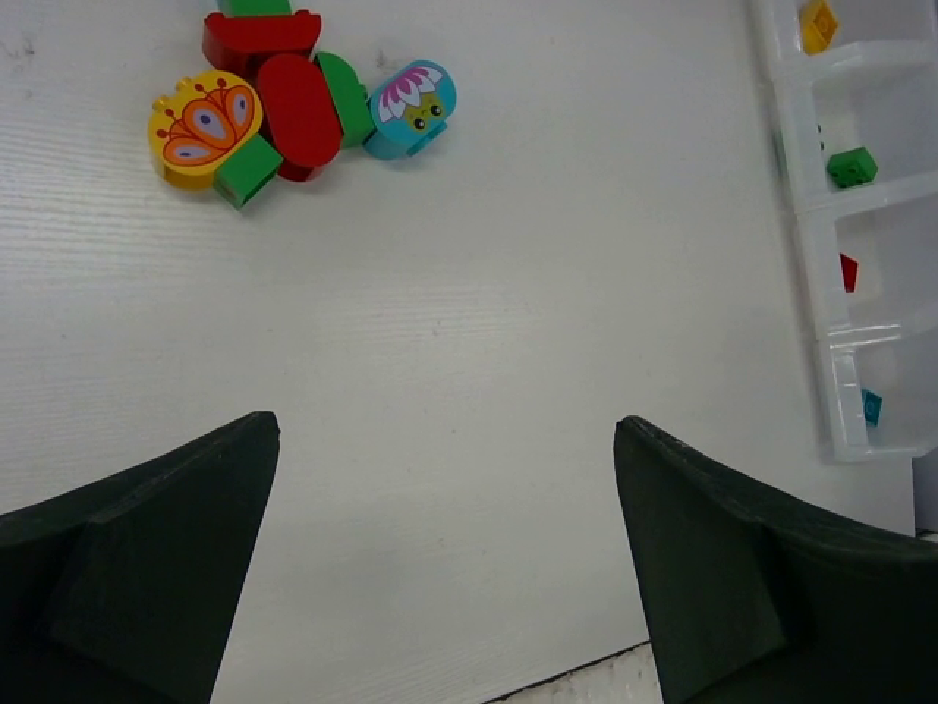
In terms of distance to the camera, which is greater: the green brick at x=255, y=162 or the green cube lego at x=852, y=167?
The green cube lego.

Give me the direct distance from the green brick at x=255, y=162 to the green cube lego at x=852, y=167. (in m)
0.564 m.

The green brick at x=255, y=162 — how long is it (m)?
0.038 m.

